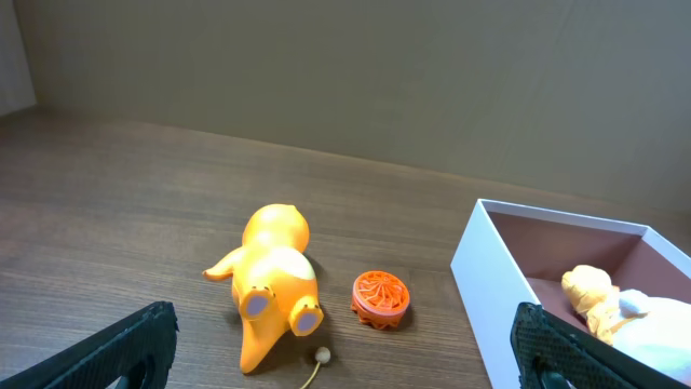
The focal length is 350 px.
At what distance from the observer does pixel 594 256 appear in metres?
0.383

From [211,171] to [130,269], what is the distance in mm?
209

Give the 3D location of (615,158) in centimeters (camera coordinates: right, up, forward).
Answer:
(47.7, 6.5, 61.2)

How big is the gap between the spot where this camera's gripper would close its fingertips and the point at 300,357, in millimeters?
203

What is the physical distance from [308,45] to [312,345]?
17.29 inches

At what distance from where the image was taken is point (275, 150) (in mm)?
597

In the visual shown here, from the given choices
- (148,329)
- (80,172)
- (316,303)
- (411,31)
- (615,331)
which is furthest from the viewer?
(411,31)

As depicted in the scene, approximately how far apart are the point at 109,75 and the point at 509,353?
68.3 cm

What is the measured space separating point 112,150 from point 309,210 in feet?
0.998

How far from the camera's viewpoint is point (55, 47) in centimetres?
55.9

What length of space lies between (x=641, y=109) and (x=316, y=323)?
63.9 cm

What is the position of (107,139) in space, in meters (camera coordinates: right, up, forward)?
(-0.363, 0.084, 0.529)

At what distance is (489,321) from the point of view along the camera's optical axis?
0.293m

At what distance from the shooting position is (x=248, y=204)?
44.4 centimetres

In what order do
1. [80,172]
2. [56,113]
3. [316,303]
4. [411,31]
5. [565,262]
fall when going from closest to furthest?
1. [316,303]
2. [565,262]
3. [80,172]
4. [411,31]
5. [56,113]

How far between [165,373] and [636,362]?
0.104 m

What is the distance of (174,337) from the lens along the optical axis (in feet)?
0.312

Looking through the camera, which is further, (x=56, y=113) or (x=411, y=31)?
(x=56, y=113)

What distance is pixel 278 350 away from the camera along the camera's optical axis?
0.274 meters

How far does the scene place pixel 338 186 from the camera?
527 millimetres

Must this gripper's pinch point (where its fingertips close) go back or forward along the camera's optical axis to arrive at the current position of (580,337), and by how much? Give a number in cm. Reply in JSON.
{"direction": "back", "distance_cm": 2.4}

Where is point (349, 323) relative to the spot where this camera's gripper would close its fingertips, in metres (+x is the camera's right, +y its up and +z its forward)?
(0.004, -0.079, 0.214)

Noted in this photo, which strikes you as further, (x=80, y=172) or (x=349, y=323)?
(x=80, y=172)

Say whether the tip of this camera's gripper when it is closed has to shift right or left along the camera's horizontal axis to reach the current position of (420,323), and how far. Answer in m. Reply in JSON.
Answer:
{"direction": "right", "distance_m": 0.070}

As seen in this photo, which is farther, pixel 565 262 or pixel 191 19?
pixel 191 19

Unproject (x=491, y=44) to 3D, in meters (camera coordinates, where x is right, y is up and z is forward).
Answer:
(0.221, 0.228, 0.529)

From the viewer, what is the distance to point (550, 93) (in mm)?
561
